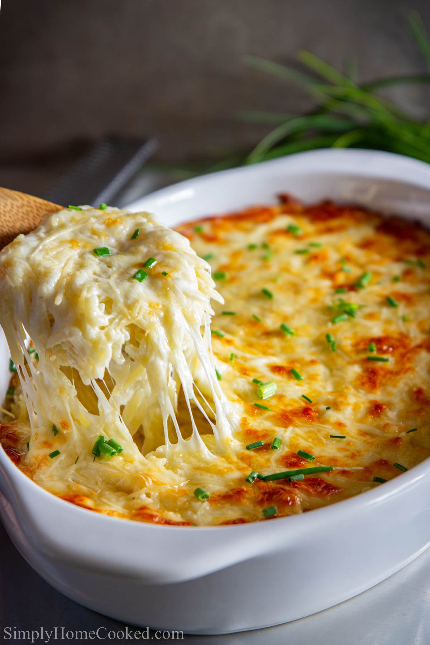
What does the green chive garnish at (297,472) measure across?
Answer: roughly 0.3 centimeters
Longest visible extent of the green chive garnish at (297,472)?
Answer: roughly 3.6 centimeters
